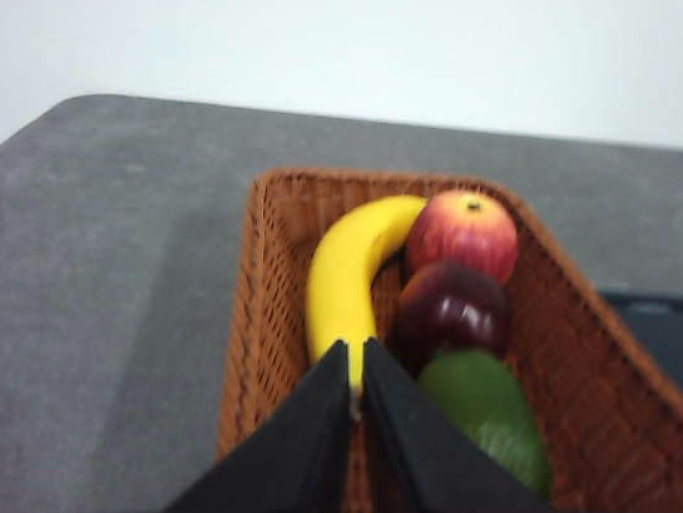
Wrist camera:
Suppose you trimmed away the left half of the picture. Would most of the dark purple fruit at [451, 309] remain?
yes
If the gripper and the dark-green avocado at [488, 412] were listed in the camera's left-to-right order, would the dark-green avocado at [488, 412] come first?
no
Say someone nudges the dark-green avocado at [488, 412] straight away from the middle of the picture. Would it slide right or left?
right
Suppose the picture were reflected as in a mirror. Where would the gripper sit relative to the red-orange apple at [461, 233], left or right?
right
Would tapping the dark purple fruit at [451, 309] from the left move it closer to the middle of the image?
no
